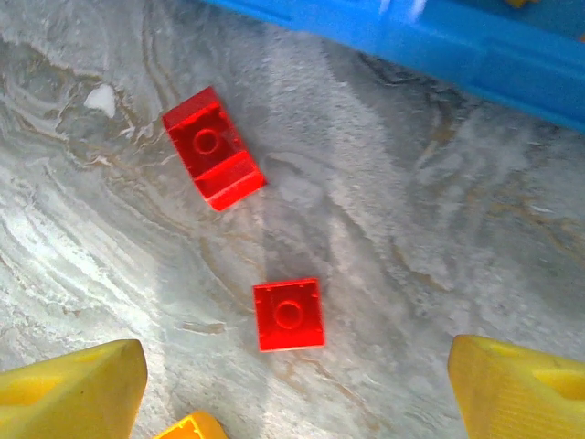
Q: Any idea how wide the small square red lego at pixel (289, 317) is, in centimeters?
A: Looks like 3.1 cm.
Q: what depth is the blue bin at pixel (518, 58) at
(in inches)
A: It's about 5.4 in away.
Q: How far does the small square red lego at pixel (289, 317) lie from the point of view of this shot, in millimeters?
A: Its depth is about 172 mm.
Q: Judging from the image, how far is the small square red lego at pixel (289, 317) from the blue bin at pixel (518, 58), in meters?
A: It comes to 0.146 m.
